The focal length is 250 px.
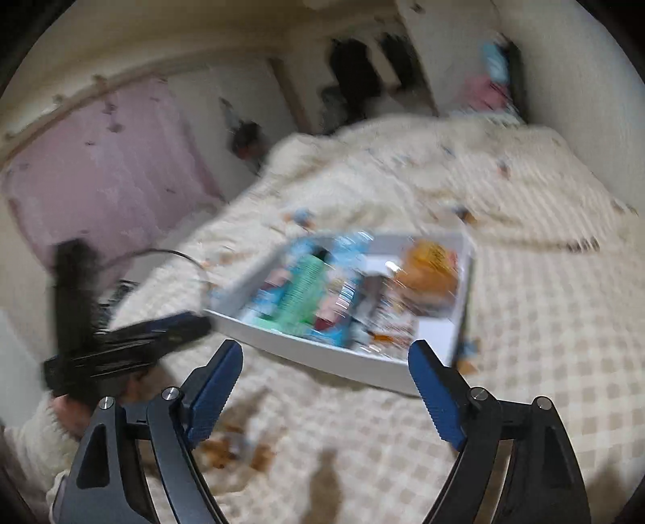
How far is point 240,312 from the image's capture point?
31.1 centimetres

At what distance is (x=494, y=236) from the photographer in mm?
244

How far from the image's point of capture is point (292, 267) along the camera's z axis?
30.3cm

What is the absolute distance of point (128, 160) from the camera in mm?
1095

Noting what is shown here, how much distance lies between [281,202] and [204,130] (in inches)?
60.31

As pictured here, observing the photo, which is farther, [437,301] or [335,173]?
[335,173]

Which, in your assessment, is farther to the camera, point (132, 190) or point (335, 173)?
point (132, 190)

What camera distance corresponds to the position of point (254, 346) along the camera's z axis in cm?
24.8

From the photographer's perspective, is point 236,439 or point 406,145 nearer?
point 236,439

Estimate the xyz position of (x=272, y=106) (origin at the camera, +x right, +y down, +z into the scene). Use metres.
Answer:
(-0.540, -1.748, 2.099)

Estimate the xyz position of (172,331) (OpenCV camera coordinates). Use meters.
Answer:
(-0.112, 0.041, 0.156)

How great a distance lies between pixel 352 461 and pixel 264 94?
2.77m

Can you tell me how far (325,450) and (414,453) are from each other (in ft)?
0.21

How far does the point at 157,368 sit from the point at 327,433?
190 mm

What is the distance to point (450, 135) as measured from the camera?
0.66m

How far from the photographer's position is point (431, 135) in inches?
26.61

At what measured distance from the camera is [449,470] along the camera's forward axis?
76 mm

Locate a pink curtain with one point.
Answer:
[105,161]
